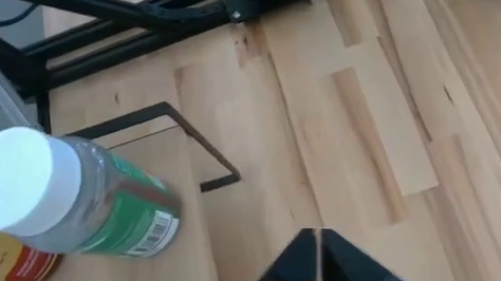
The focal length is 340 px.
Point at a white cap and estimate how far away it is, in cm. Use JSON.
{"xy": [21, 179], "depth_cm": 15.3}
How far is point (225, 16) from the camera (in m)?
0.474
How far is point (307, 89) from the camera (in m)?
0.434
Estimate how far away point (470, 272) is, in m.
0.348
